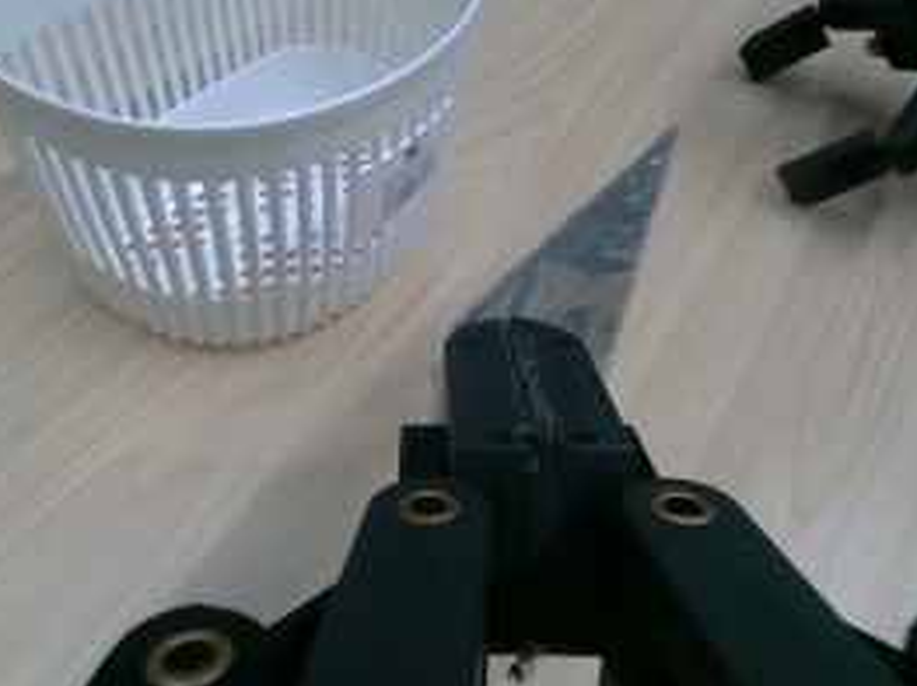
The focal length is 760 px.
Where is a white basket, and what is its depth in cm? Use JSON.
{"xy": [215, 54], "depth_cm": 29.4}
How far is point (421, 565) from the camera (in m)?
0.07
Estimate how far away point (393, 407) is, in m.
0.26
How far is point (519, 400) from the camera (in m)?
0.09
